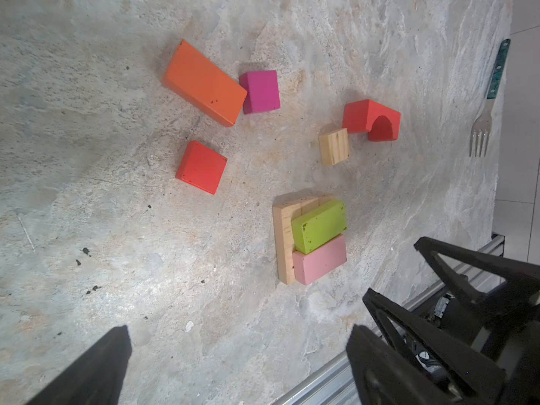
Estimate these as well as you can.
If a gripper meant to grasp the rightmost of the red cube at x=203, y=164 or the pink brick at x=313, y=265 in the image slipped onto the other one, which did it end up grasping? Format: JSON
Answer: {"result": "the red cube"}
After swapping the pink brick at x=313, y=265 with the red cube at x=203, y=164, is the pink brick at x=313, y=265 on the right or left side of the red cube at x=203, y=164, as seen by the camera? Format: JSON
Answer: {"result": "left"}
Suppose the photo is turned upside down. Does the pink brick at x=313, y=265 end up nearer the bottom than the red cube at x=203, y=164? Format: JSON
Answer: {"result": "no"}
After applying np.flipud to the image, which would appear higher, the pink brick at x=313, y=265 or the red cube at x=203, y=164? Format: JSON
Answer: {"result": "the pink brick"}
